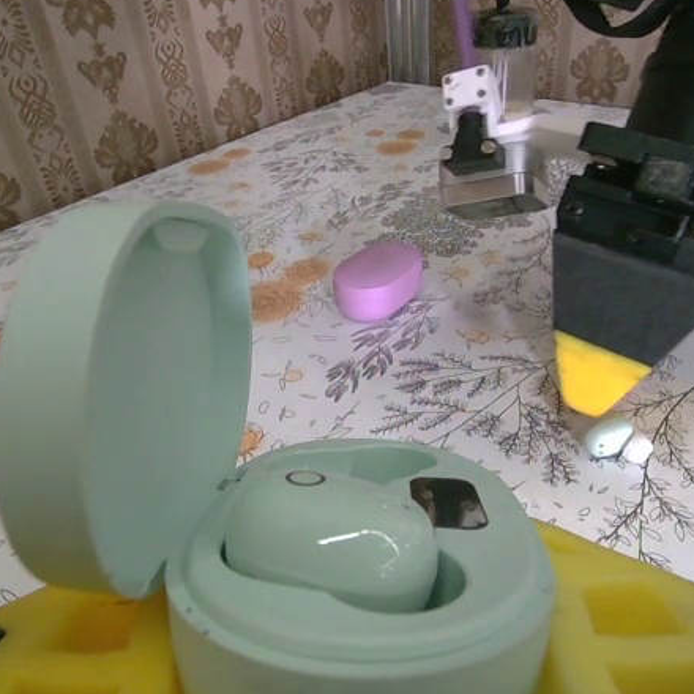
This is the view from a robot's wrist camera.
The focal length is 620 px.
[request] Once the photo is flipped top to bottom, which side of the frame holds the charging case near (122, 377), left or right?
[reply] Left
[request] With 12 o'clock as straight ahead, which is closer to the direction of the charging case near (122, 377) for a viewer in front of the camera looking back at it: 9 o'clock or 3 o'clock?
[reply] 3 o'clock
